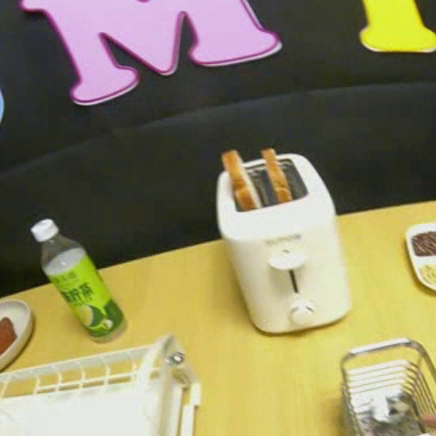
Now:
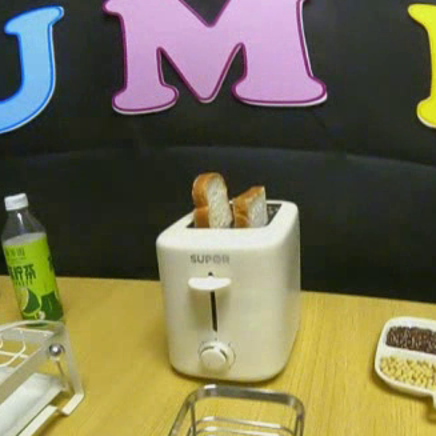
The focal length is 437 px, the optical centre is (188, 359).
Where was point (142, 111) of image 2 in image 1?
[105, 98]
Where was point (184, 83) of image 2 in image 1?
[140, 61]
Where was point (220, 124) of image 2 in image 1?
[187, 92]
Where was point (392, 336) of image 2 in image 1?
[417, 246]
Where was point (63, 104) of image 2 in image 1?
[18, 113]
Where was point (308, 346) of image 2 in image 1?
[355, 273]
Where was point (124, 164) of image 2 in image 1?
[104, 152]
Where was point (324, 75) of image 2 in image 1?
[271, 24]
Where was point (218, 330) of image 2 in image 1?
[299, 292]
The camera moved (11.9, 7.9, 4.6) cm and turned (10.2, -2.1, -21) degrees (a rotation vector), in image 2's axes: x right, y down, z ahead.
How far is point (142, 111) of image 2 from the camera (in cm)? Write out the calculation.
Match in image 1: (105, 98)
Lens distortion: too large to triangulate
Depth ~ 59.5 cm
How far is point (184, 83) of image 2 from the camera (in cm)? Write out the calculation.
Match in image 1: (140, 61)
Lens distortion: too large to triangulate
Depth ~ 55.2 cm
